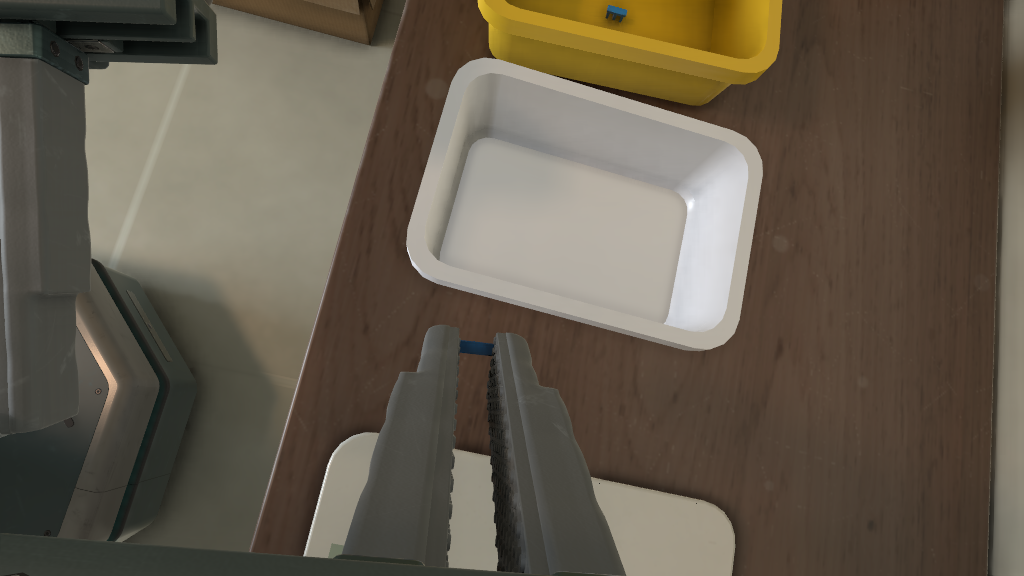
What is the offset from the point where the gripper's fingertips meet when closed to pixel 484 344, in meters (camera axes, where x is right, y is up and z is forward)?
(0.004, 0.006, -0.003)

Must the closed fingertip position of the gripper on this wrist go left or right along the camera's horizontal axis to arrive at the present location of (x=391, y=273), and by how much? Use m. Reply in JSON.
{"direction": "left", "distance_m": 0.055}

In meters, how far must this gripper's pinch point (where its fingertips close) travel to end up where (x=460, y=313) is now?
0.126

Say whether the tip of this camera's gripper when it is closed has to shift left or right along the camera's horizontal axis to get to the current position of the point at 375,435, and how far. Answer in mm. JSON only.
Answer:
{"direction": "left", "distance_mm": 56}

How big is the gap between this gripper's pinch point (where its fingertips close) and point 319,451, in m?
0.148

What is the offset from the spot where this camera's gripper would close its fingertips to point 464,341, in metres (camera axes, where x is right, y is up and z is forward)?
(-0.003, 0.007, -0.004)

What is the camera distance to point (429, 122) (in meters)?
0.350

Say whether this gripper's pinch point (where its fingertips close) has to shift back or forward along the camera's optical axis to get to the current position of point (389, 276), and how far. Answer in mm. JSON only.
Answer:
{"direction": "forward", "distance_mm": 123}

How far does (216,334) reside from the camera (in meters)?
1.068

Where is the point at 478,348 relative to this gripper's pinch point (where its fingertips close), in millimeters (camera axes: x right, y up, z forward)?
(2, 5, -4)

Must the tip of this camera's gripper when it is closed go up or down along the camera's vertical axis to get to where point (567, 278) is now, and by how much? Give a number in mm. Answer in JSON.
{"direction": "up", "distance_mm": 32}

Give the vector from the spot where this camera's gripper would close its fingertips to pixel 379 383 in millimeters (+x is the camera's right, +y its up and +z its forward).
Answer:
(-59, -27, 111)

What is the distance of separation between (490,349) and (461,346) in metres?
0.010

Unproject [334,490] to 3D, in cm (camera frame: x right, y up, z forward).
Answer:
(-8.9, -10.1, 28.8)

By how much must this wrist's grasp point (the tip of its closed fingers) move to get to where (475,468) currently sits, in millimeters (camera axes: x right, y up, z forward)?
(-5, -67, 92)

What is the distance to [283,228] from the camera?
1121mm

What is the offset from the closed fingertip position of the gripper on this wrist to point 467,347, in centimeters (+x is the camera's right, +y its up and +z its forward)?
(-0.2, 0.5, -0.4)

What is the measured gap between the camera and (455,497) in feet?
0.967
